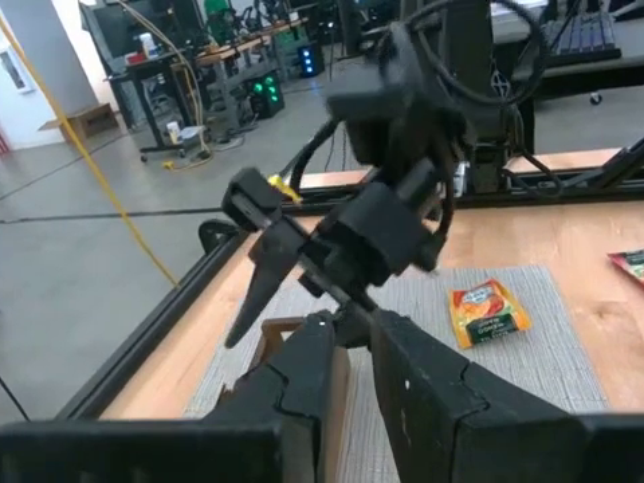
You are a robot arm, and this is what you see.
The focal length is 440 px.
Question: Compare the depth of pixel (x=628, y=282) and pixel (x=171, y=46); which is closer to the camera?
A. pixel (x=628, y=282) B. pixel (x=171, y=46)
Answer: A

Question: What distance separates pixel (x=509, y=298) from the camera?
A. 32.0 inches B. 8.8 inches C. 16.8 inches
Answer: C

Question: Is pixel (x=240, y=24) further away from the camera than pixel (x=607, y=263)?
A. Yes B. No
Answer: A

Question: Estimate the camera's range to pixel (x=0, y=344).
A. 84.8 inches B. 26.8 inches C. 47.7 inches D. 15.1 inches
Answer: A

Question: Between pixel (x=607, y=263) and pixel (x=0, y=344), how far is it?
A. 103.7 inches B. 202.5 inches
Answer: A

